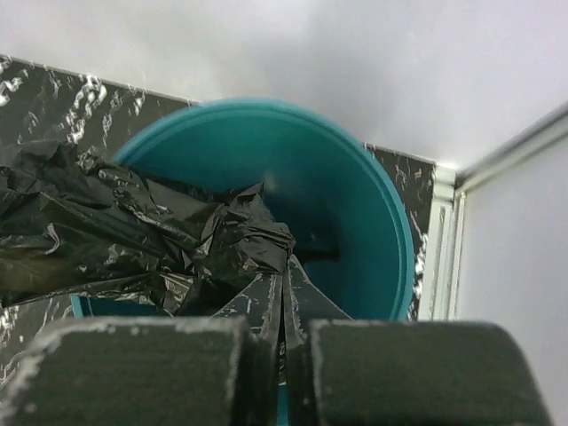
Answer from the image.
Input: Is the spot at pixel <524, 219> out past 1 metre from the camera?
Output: no
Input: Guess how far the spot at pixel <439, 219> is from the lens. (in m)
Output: 0.565 metres
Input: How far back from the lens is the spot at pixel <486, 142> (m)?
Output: 0.503 metres
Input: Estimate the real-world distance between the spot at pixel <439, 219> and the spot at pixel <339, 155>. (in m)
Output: 0.341 metres
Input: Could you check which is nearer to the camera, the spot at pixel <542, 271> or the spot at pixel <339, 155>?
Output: the spot at pixel <339, 155>
